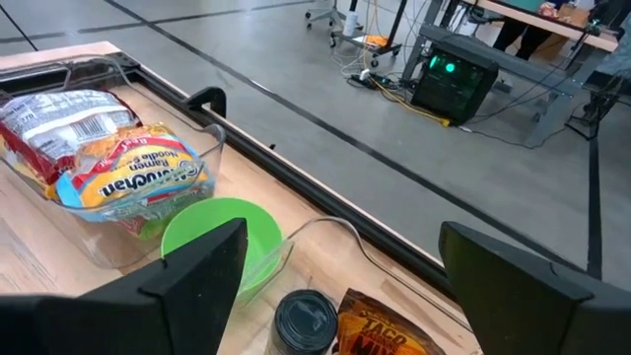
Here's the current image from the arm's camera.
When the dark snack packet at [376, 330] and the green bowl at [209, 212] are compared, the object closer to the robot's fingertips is the dark snack packet.
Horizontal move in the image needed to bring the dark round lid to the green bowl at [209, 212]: left.
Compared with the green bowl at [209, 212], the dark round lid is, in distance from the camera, closer.
